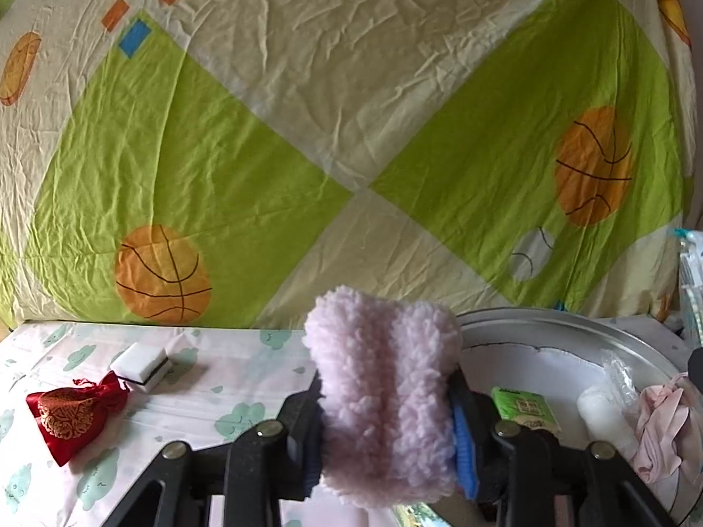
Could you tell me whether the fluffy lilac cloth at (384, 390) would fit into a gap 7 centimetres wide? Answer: Yep
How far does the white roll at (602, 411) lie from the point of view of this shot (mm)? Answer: Around 215 millimetres
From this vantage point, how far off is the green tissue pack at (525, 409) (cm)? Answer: Around 21.8 centimetres
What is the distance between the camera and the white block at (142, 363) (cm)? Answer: Around 26.5 centimetres
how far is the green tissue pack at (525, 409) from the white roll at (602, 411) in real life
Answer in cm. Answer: Around 7.7 centimetres
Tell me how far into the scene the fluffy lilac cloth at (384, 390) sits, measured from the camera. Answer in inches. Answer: Around 3.7 inches
